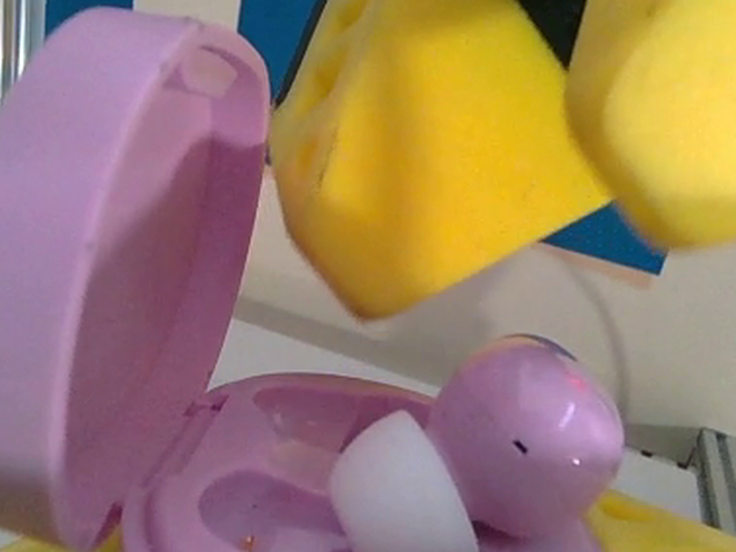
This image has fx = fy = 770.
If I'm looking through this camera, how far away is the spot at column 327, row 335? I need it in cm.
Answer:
76 cm
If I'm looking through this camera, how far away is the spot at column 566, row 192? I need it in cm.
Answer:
11 cm
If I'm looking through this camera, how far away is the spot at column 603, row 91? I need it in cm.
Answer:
5 cm
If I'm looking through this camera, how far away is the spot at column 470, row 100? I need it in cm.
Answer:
10 cm
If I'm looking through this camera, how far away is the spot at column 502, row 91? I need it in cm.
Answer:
10 cm
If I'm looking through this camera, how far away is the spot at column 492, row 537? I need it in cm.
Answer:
8 cm
